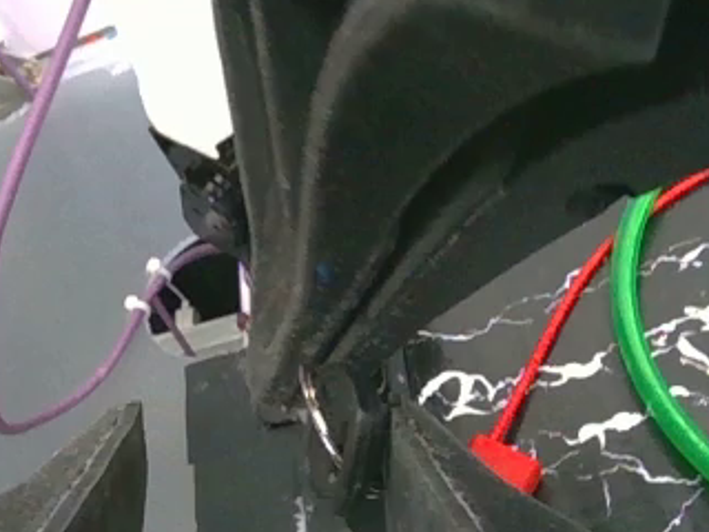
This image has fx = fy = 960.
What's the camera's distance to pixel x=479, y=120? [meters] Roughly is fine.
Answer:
It's roughly 0.10 m from the lens.
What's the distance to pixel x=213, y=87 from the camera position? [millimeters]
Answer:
387 mm or so.
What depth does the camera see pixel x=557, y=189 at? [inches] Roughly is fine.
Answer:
Its depth is about 5 in.
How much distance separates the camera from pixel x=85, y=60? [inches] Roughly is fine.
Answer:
Roughly 30 in from the viewpoint.
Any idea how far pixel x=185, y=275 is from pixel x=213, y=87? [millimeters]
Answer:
Best guess: 212 mm.
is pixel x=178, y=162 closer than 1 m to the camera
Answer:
Yes
